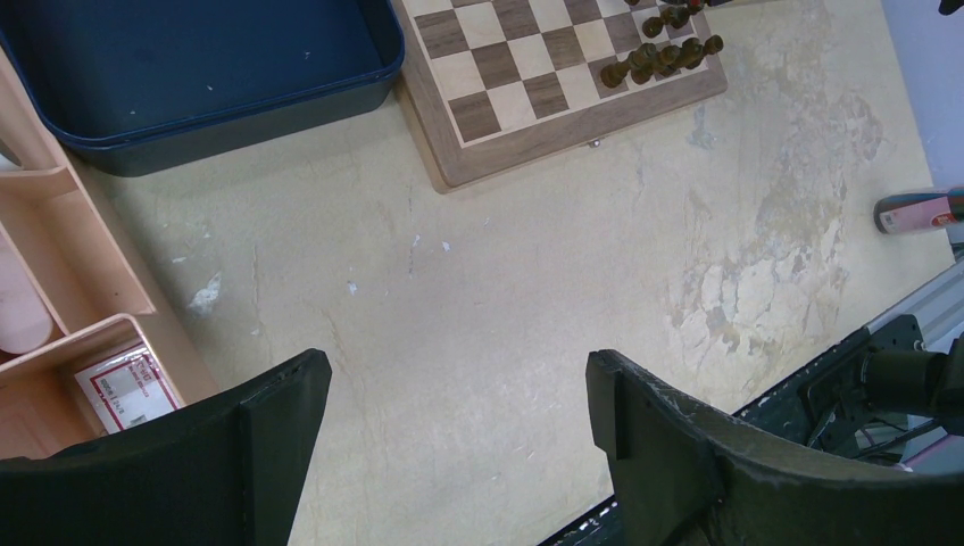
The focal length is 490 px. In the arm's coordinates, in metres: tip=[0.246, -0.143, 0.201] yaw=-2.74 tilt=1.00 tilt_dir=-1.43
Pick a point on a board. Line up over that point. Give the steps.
Board: at (507, 99)
Spot straight below the gripper: (367, 348)
Gap right in the picture ≈ 0.086 m
Gap up in the picture ≈ 0.175 m
Picture right, in the arm's axes = (cos(yaw), sin(yaw)) = (cos(-2.74), sin(-2.74)) = (-0.920, -0.391)
Picture up, in the arm's axes = (-sin(yaw), cos(yaw)) = (0.391, -0.920)
Move = gap right · picture right + gap up · picture up = 0.086 · (-0.920, -0.391) + 0.175 · (0.391, -0.920) = (-0.011, -0.195) m
Target = tip + move = (0.246, -0.143) + (-0.011, -0.195) = (0.235, -0.338) m
Distance to move = √((-0.011)² + (-0.195)²) = 0.195 m
Lined up to begin with (within 0.02 m)? 0.195 ≥ 0.02, so no
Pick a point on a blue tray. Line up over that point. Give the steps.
Blue tray: at (168, 82)
Spot straight below the gripper: (367, 348)
Gap right in the picture ≈ -0.124 m
Gap up in the picture ≈ 0.156 m
Picture right, in the arm's axes = (cos(yaw), sin(yaw)) = (cos(-2.74), sin(-2.74)) = (-0.920, -0.391)
Picture up, in the arm's axes = (-sin(yaw), cos(yaw)) = (0.391, -0.920)
Move = gap right · picture right + gap up · picture up = -0.124 · (-0.920, -0.391) + 0.156 · (0.391, -0.920) = (0.175, -0.095) m
Target = tip + move = (0.246, -0.143) + (0.175, -0.095) = (0.421, -0.238) m
Distance to move = √(0.175² + (-0.095)²) = 0.199 m
Lined up to begin with (within 0.02 m)? 0.199 ≥ 0.02, so no
